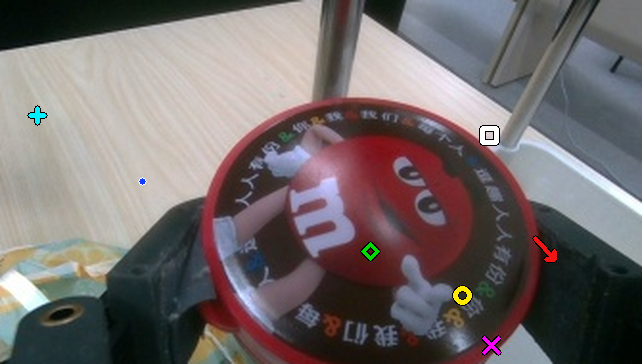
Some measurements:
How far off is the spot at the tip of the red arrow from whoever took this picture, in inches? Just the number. 3.1
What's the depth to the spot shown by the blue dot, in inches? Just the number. 12.6
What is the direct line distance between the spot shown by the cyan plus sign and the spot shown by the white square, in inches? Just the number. 16.5
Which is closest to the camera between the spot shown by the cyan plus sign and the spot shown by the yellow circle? spot shown by the yellow circle
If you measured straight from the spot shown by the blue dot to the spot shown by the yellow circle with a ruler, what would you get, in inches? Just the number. 11.7
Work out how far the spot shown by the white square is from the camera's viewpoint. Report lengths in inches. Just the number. 16.6
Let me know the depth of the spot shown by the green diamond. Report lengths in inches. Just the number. 2.9
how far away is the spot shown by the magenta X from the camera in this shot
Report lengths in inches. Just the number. 2.7
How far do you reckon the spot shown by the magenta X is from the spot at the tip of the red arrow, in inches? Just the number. 0.9
